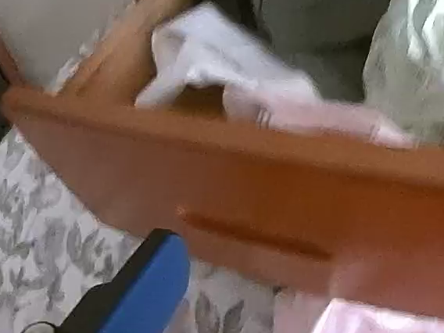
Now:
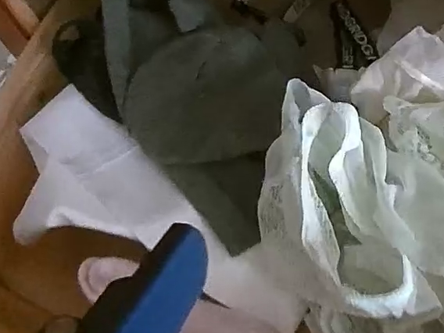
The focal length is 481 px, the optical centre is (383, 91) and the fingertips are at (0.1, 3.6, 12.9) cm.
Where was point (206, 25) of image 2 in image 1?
out of view
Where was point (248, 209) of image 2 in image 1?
[352, 79]
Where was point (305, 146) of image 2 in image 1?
[410, 8]
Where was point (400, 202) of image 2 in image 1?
out of view
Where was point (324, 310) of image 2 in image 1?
[414, 126]
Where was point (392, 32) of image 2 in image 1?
out of view
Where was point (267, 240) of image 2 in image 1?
[370, 94]
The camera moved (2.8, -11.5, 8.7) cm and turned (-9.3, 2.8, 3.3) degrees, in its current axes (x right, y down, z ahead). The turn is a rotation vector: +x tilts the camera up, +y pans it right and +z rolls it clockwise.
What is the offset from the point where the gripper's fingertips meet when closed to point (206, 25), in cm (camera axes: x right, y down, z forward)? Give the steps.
Same point in image 1: out of view, so can't triangulate
Depth ≈ 26.5 cm
Right of the camera ≈ -10.3 cm
Down from the camera ≈ -3.9 cm
From the fingertips = (right, down, depth) − fingertips = (-10.3, -3.9, 26.5) − (0.1, 3.6, 12.9) = (-10.4, -7.5, 13.6) cm
Between the fingers? no
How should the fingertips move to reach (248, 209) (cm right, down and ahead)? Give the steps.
Same point in image 1: (352, 79)
Lens distortion: small
Without the rotation = (352, 79) rotated by (9.3, -2.8, -3.3) degrees = (325, 2)
Parallax in y = 2 − 209 = -207 px
Pixels from centre = 2 − 91 = -89 px
Depth = (focal length × move down − pixels from centre × move ahead) ÷ parallax = (481 × (-11.5) − (-89) × 8.7) ÷ (-207) = (-5531.5 − (-774.3)) ÷ (-207) = -4757.2 ÷ (-207) = 23.0 cm
Right of the camera ≈ -6.8 cm
Down from the camera ≈ 5.9 cm
From the fingertips = (right, down, depth) − fingertips = (-6.8, 5.9, 23.0) − (0.1, 3.6, 12.9) = (-6.9, 2.3, 10.1) cm
Between the fingers? no
